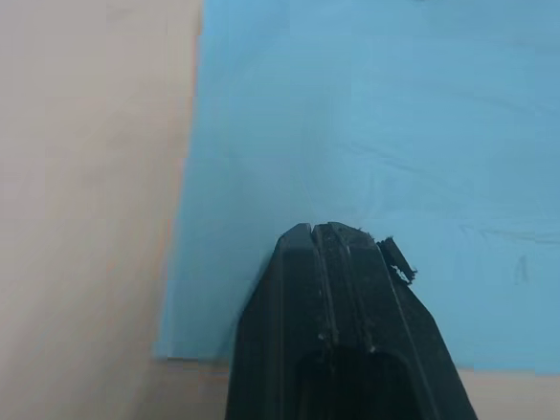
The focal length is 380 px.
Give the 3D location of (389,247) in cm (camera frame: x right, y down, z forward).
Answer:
(2.7, 0.9, 9.1)

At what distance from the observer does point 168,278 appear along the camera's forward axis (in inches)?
3.45

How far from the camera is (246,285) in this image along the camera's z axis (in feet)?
0.287

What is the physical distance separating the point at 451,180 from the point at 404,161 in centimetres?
1.4

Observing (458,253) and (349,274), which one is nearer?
(349,274)

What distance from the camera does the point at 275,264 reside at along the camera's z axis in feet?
0.228

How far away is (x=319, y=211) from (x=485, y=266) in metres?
0.045

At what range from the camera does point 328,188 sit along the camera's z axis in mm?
103

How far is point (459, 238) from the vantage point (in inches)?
3.90

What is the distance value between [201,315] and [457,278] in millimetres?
64

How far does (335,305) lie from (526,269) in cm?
6.4

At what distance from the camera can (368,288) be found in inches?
2.53

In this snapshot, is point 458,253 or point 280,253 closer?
point 280,253

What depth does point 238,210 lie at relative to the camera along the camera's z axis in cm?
9.7

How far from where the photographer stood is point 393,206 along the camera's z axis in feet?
0.337

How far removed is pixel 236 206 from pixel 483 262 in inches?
2.59

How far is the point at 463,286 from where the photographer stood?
94mm

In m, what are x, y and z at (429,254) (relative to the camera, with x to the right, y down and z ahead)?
(0.039, 0.012, 0.098)

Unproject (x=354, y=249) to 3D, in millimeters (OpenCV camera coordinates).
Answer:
(14, 7, 72)

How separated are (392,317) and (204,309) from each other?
42mm
